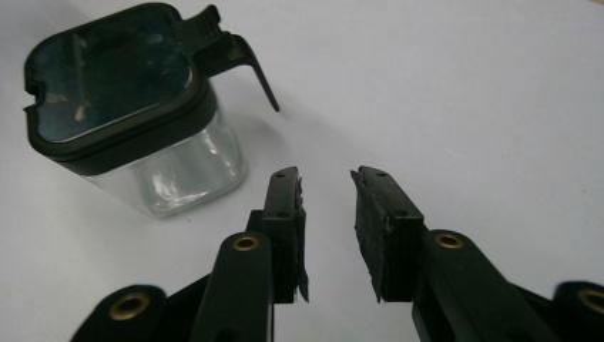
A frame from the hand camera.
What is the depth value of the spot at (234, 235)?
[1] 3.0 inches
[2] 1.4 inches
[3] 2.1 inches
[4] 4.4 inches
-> 1
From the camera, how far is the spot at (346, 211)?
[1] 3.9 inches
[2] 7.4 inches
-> 2
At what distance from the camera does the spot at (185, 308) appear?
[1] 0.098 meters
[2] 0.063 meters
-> 2
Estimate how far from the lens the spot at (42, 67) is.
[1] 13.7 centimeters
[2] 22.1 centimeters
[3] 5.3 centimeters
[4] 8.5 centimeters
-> 1
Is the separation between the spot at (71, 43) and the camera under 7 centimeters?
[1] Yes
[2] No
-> 2
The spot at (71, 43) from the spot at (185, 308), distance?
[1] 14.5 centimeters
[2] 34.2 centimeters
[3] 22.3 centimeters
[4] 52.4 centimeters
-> 1
